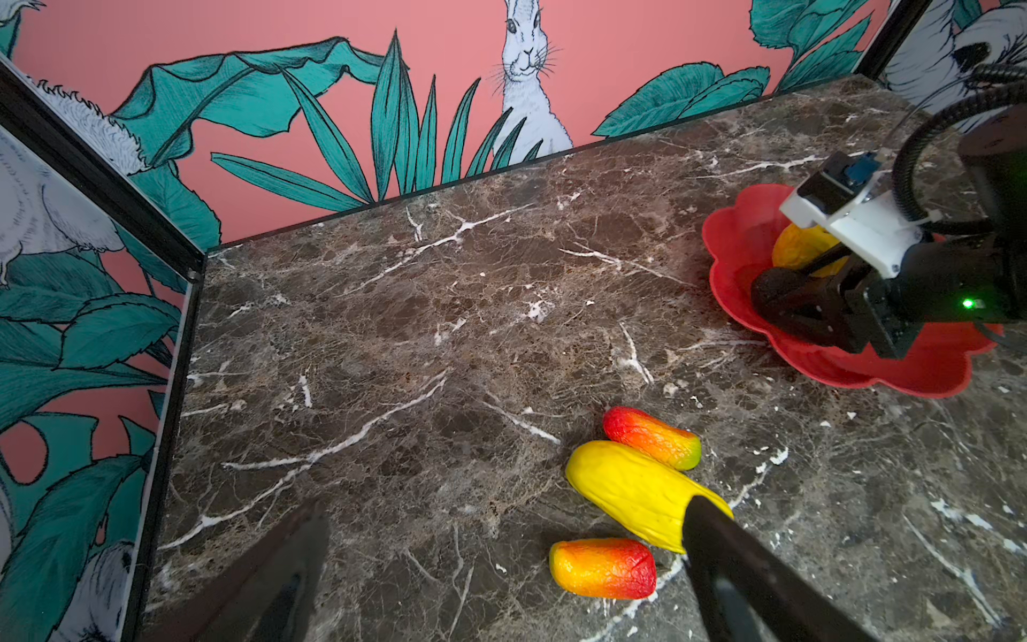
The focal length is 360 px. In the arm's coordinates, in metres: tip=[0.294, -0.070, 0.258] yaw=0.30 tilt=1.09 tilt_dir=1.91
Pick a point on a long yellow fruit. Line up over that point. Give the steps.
Long yellow fruit: at (643, 493)
Going straight down, the gripper lands at: (525, 567)
Gap right in the image: about 0.092 m
Gap up in the image: about 0.041 m
Image right, in the arm's axes = (cos(yaw), sin(yaw)) = (cos(0.30), sin(0.30)) = (0.955, 0.296)
Image up, in the arm's axes = (-sin(yaw), cos(yaw)) = (-0.296, 0.955)
Move = gap right * image right + gap up * image up = 0.092 * (0.955, 0.296) + 0.041 * (-0.296, 0.955) = (0.076, 0.066) m
New position = tip + move = (0.294, -0.070) + (0.076, 0.066) = (0.370, -0.004) m
Distance to move = sqrt(0.076^2 + 0.066^2) = 0.101 m
Lined up to begin with (within 0.02 m)? 0.101 >= 0.02, so no
